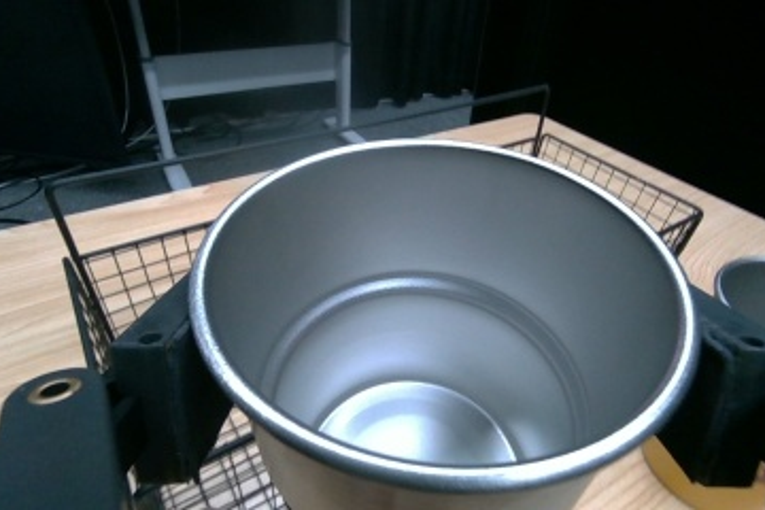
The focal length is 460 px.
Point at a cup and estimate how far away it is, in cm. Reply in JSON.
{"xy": [436, 319], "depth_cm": 11.0}
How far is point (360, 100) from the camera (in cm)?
235.8
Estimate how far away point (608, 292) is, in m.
0.081
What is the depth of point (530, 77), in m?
1.292
